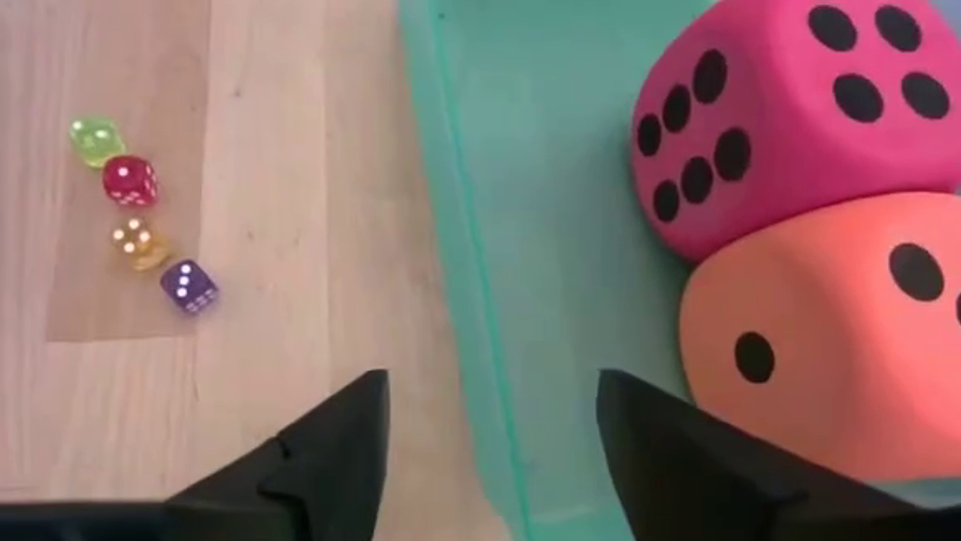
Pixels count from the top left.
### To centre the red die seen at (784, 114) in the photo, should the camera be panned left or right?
right

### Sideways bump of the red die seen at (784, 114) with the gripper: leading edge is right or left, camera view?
right

